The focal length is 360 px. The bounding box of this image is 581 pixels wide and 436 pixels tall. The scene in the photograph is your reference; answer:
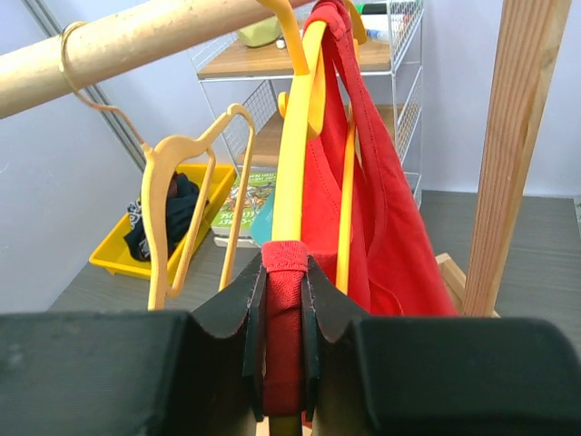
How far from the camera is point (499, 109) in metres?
0.31

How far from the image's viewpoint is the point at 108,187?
101.2 cm

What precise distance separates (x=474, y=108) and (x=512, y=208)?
37.5 centimetres

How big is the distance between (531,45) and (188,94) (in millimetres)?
768

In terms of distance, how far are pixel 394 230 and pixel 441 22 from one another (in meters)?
0.48

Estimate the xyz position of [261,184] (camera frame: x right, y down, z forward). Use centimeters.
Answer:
(-7.7, -8.4, 91.1)

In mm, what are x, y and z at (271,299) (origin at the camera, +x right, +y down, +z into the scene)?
(-6, 25, 109)

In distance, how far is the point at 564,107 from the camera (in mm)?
613

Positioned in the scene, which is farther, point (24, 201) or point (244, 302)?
point (24, 201)

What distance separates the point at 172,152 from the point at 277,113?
0.50m

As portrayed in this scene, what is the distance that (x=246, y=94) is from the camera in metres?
0.81

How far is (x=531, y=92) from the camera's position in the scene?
27.4 cm

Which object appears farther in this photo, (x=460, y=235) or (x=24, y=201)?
(x=24, y=201)

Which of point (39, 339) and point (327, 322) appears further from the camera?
point (327, 322)

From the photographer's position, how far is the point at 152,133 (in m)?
1.02

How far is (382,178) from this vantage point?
0.802 feet

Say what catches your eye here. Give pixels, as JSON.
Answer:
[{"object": "yellow plastic hanger", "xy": [292, 145]}]

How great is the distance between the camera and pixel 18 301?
817 mm
